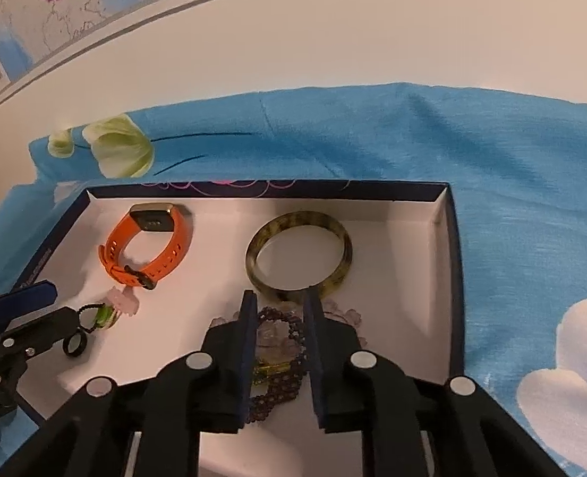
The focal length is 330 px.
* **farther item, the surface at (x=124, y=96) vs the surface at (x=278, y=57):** The surface at (x=124, y=96)
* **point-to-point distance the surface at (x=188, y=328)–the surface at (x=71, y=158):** 368 millimeters
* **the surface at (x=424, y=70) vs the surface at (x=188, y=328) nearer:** The surface at (x=188, y=328)
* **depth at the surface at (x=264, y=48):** 231 millimeters
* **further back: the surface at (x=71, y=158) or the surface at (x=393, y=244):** The surface at (x=71, y=158)
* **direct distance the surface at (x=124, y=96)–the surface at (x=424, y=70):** 310 millimeters
